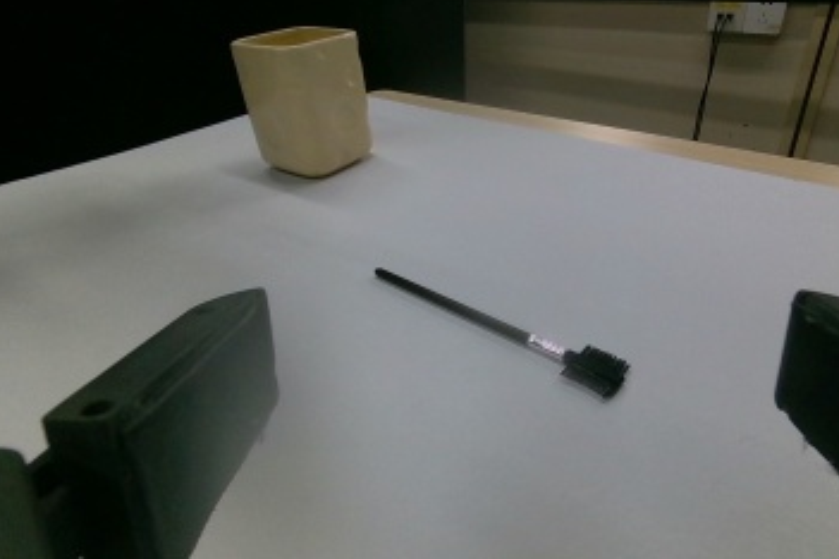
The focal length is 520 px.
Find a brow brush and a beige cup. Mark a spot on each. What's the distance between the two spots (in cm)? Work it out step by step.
Brow brush: at (596, 369), depth: about 23.7 cm
Beige cup: at (297, 63), depth: about 39.7 cm
Gap across the image: about 28.0 cm
Depth gap = 39.7 - 23.7 = 16.0 cm
Distance = sqrt(gap across the image^2 + depth gap^2) = sqrt(28.0^2 + 16.0^2) = 32.2 cm
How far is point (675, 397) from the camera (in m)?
0.225
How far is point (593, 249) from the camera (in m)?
0.330
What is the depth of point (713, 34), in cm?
131.8
